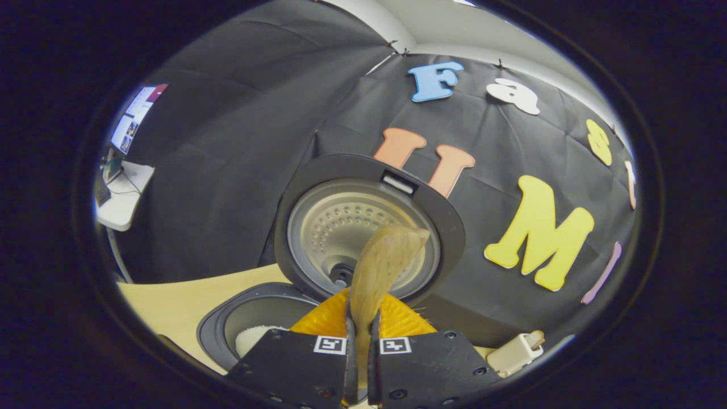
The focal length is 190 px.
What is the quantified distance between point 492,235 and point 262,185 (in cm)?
83.0

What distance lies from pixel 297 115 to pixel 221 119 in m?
0.326

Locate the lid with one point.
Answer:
[364,224]

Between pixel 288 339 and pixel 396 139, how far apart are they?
2.301ft

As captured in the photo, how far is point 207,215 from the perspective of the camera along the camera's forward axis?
1.902 feet

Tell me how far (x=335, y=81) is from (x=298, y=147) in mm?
392

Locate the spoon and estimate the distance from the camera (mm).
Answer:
(380, 267), 92 mm

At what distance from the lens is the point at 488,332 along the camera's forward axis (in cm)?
36.8

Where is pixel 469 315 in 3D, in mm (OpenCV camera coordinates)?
(318, 310, 411)

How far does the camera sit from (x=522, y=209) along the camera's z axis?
0.386m

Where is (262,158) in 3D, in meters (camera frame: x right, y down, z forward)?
(-0.389, -0.284, 0.629)

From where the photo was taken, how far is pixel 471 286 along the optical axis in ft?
1.408

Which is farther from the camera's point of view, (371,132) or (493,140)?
(371,132)

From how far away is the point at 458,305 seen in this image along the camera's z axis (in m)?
0.436

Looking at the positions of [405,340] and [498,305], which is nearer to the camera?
[405,340]

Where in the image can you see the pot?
(226, 318)

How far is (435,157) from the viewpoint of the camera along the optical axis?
1.793 ft

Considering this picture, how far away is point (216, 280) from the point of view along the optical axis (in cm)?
32.0

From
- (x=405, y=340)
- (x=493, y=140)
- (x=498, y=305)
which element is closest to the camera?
(x=405, y=340)

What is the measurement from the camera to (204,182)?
524 mm
